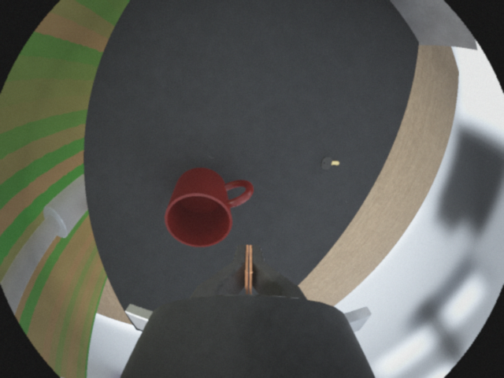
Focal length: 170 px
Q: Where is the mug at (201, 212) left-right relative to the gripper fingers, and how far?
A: Estimate: 8 cm to the left.
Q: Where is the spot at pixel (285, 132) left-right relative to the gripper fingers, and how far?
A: Estimate: 5 cm to the right.
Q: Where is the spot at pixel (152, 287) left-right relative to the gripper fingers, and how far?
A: Estimate: 27 cm to the left.
